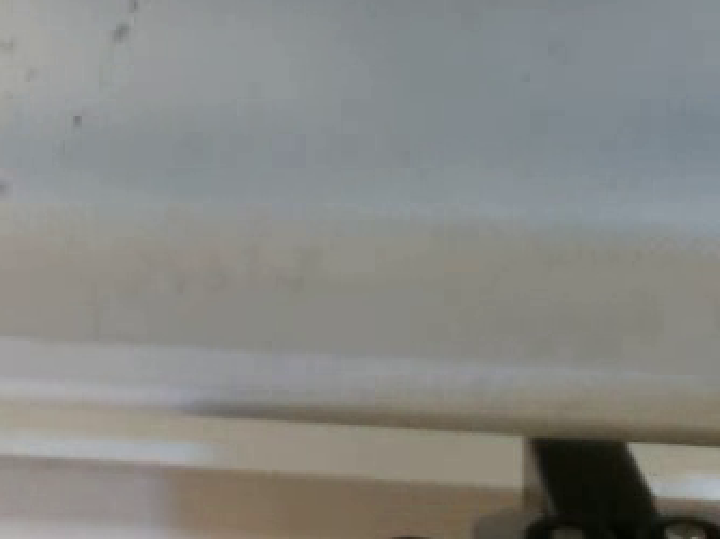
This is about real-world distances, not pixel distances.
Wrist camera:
[INFO] the point at column 615, row 227 to the point at column 690, row 80 straight line: 46mm
[INFO] the point at column 509, row 85 to the point at column 169, row 143 straight line: 100mm
[INFO] the point at column 5, row 139 to the point at column 220, row 87 straight line: 67mm
[INFO] depth of the point at column 220, row 87: 381mm
[INFO] camera range to the point at column 544, row 11: 370mm
[INFO] the point at column 690, row 80 depth from viewpoint: 360mm
[INFO] the point at column 169, row 143 depth (from camera): 380mm
